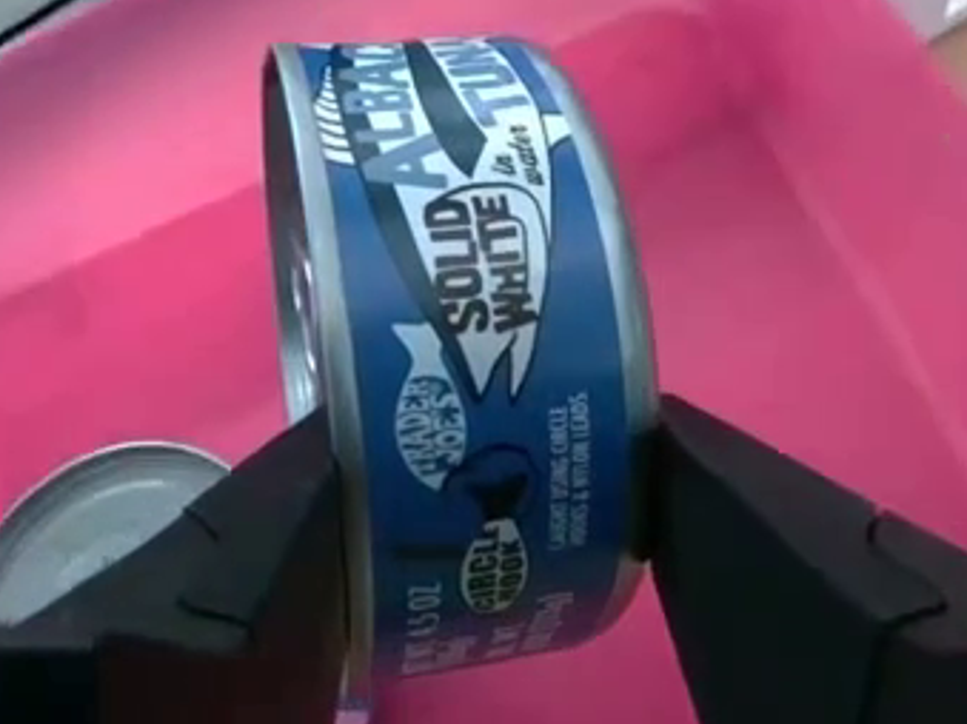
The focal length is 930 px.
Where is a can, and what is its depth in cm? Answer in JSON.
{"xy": [466, 346], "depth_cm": 8.8}
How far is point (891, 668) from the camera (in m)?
0.059
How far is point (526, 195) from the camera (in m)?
0.094
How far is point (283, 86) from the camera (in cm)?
10.1
